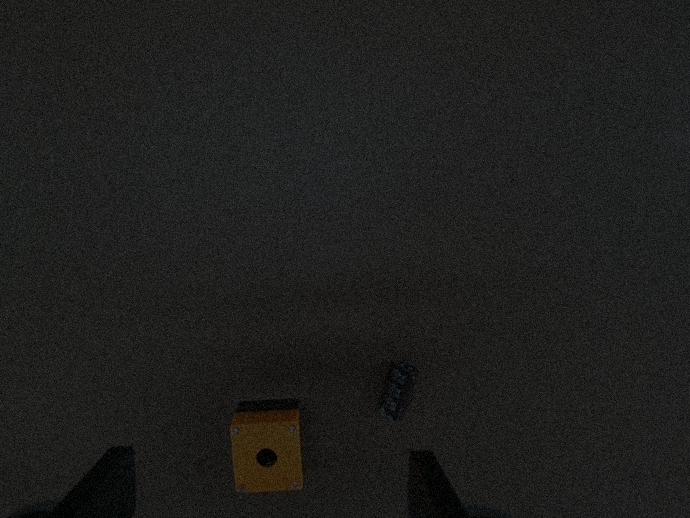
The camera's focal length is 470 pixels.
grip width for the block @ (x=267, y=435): 7.4 cm
